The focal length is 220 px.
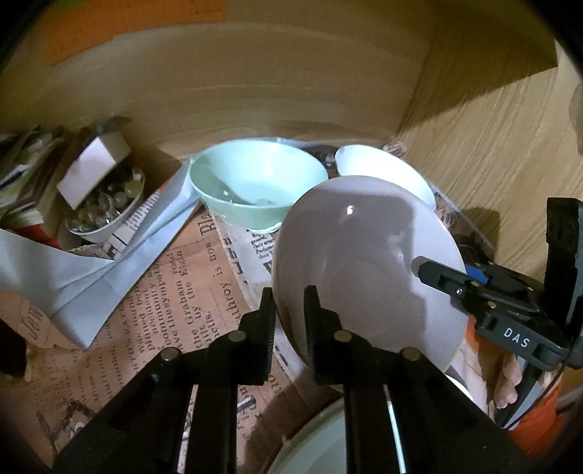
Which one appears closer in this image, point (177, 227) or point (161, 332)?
point (161, 332)

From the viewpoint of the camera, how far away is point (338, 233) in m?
0.171

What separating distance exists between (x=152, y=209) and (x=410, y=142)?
1.302 ft

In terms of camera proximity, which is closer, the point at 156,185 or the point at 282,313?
the point at 282,313

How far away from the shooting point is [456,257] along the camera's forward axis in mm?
148

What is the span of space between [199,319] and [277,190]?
6.63 inches

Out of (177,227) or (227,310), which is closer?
(227,310)

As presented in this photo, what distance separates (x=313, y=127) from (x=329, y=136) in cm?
3.5

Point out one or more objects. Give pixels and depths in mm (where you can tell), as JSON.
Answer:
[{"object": "box", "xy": [93, 170]}, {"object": "mint green bowl", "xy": [254, 186], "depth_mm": 264}, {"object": "pale lilac bowl", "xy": [364, 263], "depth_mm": 179}, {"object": "white bowl", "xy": [383, 175]}]

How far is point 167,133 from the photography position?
0.694 feet

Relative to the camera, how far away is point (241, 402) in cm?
12.2

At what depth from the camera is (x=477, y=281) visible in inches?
4.58

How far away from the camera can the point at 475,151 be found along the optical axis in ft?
0.733

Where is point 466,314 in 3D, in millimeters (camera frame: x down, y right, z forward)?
(58, 130, 121)

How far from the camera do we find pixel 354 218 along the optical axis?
0.173 meters

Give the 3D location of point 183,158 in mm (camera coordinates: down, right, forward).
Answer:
(-97, -133, 245)

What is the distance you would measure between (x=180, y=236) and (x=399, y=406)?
0.704 ft

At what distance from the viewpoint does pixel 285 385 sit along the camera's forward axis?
5.35 inches
